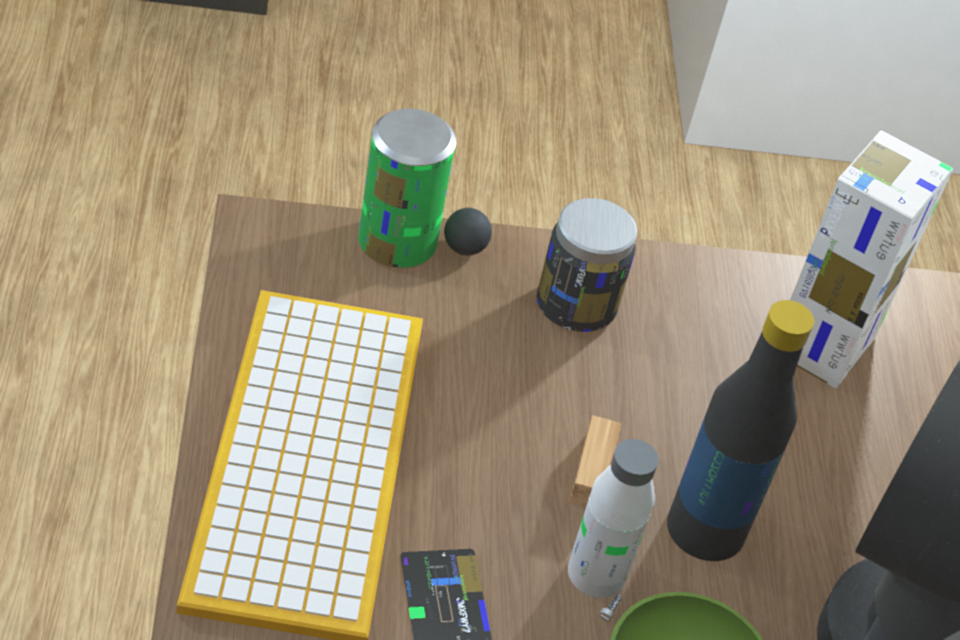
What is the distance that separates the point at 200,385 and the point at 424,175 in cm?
23.6

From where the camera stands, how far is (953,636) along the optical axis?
0.366 meters

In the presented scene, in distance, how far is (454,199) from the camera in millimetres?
2435

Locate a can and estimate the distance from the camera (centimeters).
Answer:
[405, 187], 136.8 centimeters

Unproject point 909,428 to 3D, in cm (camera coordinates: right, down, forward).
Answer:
(34.3, 8.7, 140.1)

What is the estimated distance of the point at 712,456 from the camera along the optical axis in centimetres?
120.9

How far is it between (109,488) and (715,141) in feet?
3.491

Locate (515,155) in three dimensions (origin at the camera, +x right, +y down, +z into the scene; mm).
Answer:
(51, -236, 2517)

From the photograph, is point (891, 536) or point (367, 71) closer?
point (891, 536)

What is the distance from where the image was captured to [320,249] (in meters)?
1.440

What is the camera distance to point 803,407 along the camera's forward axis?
1.399 meters

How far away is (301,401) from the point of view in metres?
1.305

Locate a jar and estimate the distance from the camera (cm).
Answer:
(587,265), 136.2 cm

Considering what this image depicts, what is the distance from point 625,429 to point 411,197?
0.247m

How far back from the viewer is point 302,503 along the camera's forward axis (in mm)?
1241

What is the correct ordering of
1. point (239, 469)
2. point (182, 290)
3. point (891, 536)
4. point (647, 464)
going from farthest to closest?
point (182, 290)
point (239, 469)
point (647, 464)
point (891, 536)

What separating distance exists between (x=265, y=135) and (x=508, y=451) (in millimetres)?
1242

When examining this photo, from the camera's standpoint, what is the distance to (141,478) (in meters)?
2.031

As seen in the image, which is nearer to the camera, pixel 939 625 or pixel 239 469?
pixel 939 625
